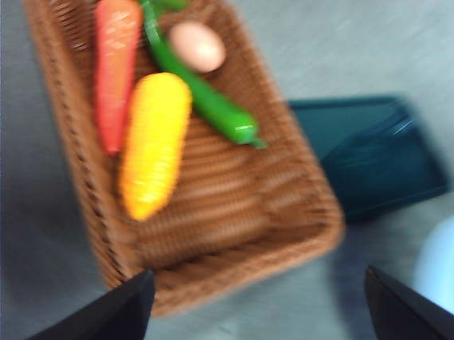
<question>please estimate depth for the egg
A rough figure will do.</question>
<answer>0.37 m</answer>
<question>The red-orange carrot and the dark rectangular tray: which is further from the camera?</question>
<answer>The dark rectangular tray</answer>
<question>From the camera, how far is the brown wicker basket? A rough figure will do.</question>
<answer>0.27 m</answer>
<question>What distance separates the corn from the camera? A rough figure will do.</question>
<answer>0.29 m</answer>
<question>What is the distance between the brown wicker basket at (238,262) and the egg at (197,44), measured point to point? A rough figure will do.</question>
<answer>0.23 m</answer>
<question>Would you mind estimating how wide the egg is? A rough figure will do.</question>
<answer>0.06 m</answer>
